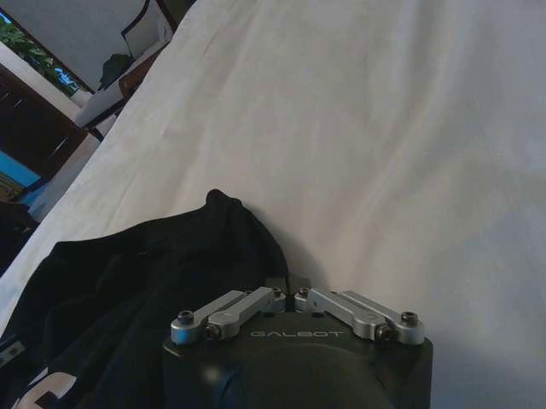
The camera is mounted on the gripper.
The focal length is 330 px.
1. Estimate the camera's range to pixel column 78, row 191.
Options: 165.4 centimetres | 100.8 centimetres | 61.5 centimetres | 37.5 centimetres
61.5 centimetres
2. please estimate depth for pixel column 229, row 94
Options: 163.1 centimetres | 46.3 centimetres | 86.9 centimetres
46.3 centimetres
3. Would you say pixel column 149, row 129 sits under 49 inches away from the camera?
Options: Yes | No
Yes
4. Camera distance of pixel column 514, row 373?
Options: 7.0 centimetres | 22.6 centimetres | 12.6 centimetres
12.6 centimetres
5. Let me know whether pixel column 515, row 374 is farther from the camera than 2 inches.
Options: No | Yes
Yes
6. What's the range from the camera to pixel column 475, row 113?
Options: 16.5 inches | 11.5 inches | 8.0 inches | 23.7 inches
8.0 inches
